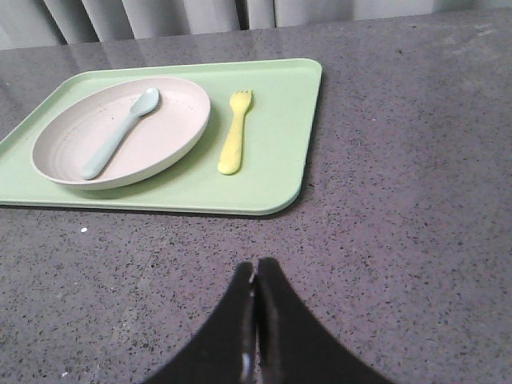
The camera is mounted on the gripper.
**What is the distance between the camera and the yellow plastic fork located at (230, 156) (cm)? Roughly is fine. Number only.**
39

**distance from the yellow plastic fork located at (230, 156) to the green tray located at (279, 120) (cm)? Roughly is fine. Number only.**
8

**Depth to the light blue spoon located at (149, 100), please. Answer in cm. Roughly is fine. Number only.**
49

